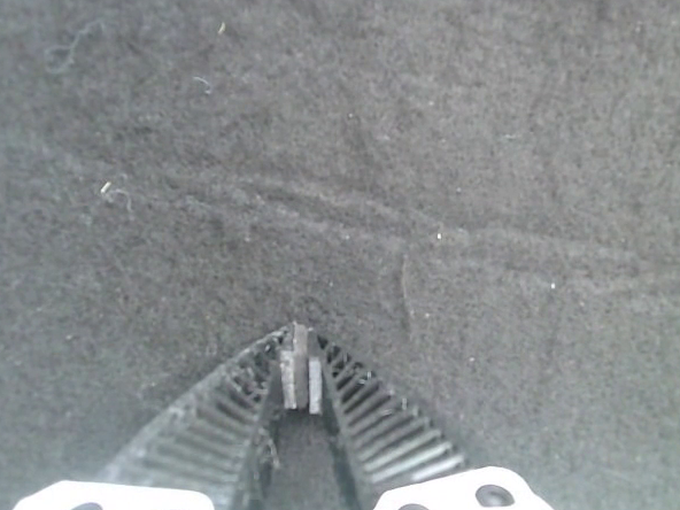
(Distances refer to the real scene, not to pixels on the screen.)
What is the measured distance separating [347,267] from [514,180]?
0.150 ft

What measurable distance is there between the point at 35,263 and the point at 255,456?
0.088 m

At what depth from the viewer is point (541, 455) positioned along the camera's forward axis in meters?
0.125

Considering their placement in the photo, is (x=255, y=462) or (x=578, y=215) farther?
(x=578, y=215)

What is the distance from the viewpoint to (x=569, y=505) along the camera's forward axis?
124 mm

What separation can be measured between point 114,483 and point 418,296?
0.252 feet

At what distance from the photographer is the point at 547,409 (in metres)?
0.125

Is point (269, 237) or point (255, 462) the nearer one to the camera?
point (255, 462)

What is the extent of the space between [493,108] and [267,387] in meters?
0.085

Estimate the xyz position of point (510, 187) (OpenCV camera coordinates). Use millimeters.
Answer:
(42, -16, 128)

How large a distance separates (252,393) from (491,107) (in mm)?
88

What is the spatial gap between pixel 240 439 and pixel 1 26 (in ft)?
0.427

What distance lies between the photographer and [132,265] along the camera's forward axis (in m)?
0.134

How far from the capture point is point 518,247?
128mm

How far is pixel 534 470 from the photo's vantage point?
12.5 cm

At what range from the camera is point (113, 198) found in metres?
0.135

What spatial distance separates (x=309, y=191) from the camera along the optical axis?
132 millimetres

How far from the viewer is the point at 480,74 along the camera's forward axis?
0.130 meters

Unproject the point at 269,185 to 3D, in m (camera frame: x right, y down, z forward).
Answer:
(-0.018, -0.018, 0.132)

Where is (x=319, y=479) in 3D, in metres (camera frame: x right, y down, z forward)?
(-0.005, 0.055, 0.127)
